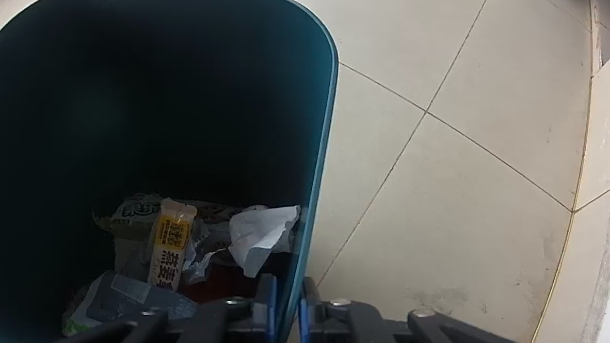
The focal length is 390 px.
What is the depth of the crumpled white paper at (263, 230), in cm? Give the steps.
Physical size: about 4.2 cm
Edge pixels: (263, 265), (264, 207)
Size in the image = sqrt((264 - 263)^2 + (265 - 207)^2) = 58 px
Depth = focal length * physical size / size in the image = 390 * 4.2 / 58 = 28.2 cm
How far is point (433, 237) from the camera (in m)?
0.45
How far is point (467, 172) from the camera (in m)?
0.49
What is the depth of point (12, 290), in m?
0.21
